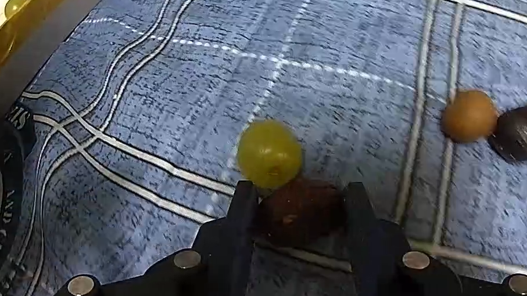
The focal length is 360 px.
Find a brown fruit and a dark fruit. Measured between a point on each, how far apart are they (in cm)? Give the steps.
Brown fruit: pixel (470, 118), depth ≈ 12.7 cm
Dark fruit: pixel (300, 212), depth ≈ 11.1 cm
Gap in the image plane ≈ 7.3 cm
Depth gap = 12.7 − 11.1 = 1.6 cm
Distance = √(gap in the image plane² + depth gap²) = √(7.3² + 1.6²) = 7.5 cm
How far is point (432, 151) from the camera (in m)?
0.138
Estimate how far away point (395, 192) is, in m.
0.129
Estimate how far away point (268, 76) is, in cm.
16.9
